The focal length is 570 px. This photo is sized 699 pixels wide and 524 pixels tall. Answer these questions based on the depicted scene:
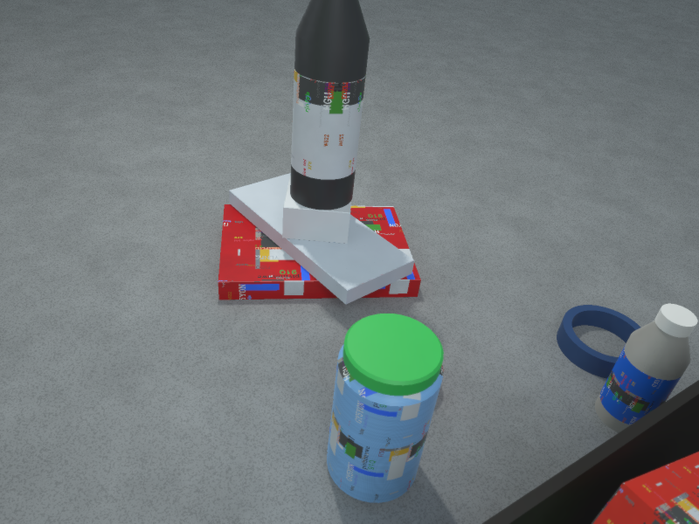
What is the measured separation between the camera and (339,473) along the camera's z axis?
46.8 centimetres

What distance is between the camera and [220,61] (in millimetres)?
1334

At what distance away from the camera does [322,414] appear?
1.786 feet

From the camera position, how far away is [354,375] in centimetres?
40.4

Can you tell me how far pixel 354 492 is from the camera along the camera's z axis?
0.467 metres

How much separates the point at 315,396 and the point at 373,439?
0.147 metres

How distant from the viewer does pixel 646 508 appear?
10.24 inches

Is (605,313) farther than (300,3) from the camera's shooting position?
No

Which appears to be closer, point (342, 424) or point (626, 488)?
point (626, 488)

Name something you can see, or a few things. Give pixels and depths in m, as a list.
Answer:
- jar [383,405]: 0.399 m
- bottle [647,368]: 0.511 m
- box [325,259]: 0.661 m

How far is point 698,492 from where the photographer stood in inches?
11.45

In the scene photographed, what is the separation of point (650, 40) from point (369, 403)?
1982mm

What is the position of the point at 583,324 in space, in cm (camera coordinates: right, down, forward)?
(28.0, 7.5, 68.5)

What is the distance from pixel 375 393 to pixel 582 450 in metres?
0.259

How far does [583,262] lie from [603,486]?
0.477 metres

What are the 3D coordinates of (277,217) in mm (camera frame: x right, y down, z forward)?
(-91, -57, 726)

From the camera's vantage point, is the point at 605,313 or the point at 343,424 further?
the point at 605,313

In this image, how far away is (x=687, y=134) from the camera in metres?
1.230
